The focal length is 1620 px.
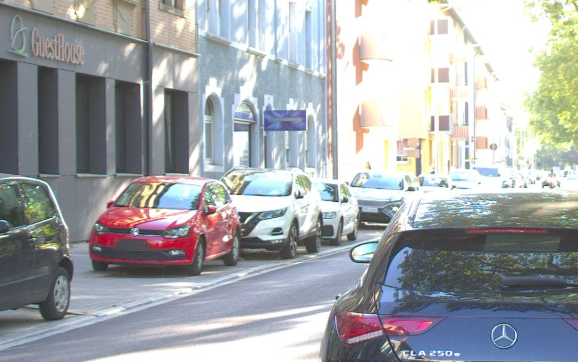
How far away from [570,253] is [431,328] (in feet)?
2.50

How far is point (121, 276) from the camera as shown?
77.4ft

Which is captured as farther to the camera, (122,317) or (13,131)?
(13,131)

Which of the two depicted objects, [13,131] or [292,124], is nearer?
[13,131]

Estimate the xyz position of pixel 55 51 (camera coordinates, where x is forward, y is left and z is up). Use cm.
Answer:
(2965, 426, 234)

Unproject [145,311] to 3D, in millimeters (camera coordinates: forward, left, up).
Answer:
(18484, 1644, -1478)

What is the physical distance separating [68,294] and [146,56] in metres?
18.5

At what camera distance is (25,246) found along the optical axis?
16.1 metres

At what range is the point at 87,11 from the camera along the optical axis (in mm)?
31673

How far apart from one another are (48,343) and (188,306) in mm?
4050

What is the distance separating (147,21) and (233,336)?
21302 mm

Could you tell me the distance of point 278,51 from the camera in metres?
48.6

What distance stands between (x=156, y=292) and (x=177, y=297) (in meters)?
0.54

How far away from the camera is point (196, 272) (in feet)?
81.6

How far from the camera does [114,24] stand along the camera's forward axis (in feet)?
110

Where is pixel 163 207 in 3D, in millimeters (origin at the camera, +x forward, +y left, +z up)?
(24501, 1893, -398)

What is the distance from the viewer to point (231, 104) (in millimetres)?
43172

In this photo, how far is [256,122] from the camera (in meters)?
48.1

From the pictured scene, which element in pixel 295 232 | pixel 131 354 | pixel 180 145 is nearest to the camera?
pixel 131 354

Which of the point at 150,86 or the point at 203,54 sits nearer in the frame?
the point at 150,86

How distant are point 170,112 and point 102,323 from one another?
19.7 metres

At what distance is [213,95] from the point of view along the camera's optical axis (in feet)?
135

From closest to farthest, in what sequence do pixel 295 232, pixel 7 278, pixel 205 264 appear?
1. pixel 7 278
2. pixel 205 264
3. pixel 295 232
